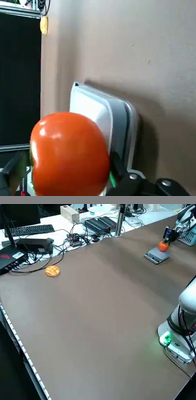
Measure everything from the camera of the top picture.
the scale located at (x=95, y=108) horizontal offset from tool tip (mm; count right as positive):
+28
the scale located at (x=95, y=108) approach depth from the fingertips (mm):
24
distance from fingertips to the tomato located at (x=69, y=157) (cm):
4.3
